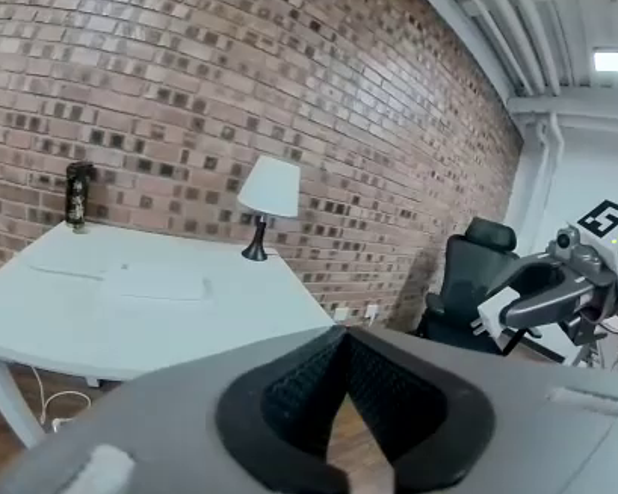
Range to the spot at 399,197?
1190 millimeters.
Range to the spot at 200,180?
756 millimeters.
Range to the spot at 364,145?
980 millimeters.
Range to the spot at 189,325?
421 millimeters.
